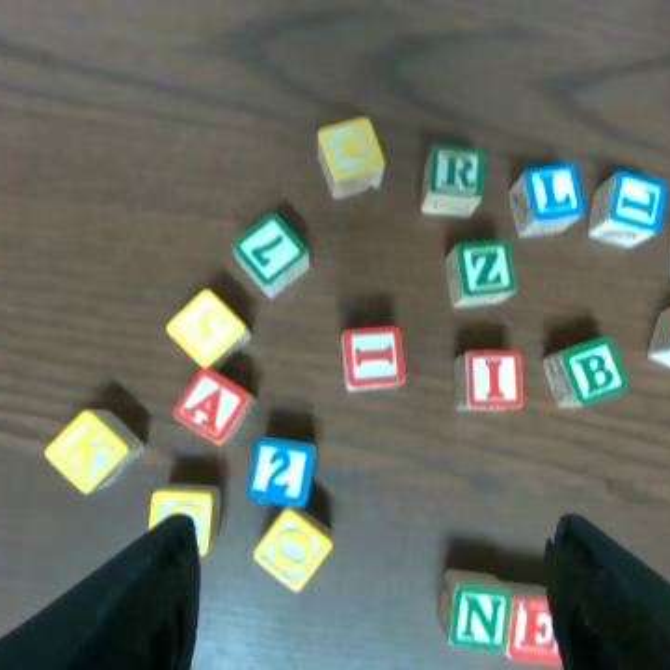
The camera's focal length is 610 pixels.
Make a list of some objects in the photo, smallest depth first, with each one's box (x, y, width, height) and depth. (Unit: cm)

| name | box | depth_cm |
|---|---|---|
| yellow letter block | [45, 409, 98, 86] | 29.7 |
| yellow letter block | [253, 508, 80, 84] | 29.9 |
| green letter block | [441, 571, 71, 82] | 30.2 |
| red letter block | [173, 368, 80, 77] | 30.5 |
| yellow letter block | [166, 288, 83, 80] | 31.1 |
| red letter block | [342, 326, 64, 65] | 31.5 |
| green letter block | [234, 214, 75, 84] | 31.8 |
| red letter block | [456, 350, 69, 61] | 31.9 |
| green letter block | [543, 337, 84, 71] | 32.4 |
| green letter block | [445, 240, 72, 67] | 32.7 |
| yellow letter block | [318, 117, 67, 82] | 32.9 |
| green letter block | [421, 145, 65, 73] | 33.3 |
| blue letter block | [590, 171, 78, 77] | 33.9 |

